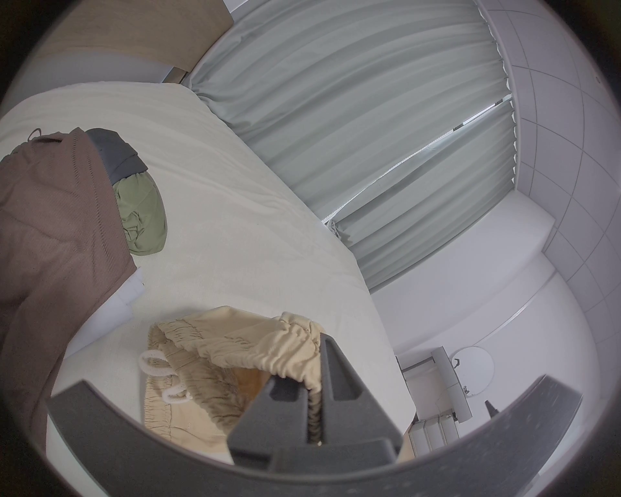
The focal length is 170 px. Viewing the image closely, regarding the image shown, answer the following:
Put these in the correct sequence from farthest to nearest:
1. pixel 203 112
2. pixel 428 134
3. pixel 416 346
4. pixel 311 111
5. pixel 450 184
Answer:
1. pixel 416 346
2. pixel 450 184
3. pixel 428 134
4. pixel 311 111
5. pixel 203 112

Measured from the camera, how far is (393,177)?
1.20 metres

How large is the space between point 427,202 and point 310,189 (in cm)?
114.7

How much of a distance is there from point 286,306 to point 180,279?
249 mm

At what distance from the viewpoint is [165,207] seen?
9.94 inches

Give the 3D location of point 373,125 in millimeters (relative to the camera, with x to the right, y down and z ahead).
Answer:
(422, -833, 929)

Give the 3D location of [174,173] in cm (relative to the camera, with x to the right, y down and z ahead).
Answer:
(-32.0, -17.8, 30.6)

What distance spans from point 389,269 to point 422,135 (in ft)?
4.79

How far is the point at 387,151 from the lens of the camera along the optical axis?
1.06m

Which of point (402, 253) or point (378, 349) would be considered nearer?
point (378, 349)

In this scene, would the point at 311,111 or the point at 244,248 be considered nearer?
the point at 244,248

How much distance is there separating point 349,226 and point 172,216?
4.427 feet

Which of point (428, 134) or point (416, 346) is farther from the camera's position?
point (416, 346)

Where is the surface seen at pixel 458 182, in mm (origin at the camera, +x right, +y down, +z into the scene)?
(1462, -656, 1246)

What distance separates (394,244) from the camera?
168.6cm

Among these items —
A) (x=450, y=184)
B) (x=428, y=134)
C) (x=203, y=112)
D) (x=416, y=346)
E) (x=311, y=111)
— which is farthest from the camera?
(x=416, y=346)

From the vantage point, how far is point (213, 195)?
0.40 metres

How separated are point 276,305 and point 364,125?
1.19 m

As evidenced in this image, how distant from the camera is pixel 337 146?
40.00 inches

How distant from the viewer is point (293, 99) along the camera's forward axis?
792 mm

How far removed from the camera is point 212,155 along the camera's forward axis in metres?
0.49

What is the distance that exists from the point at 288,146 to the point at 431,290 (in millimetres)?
2174

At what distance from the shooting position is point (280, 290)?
42.2cm
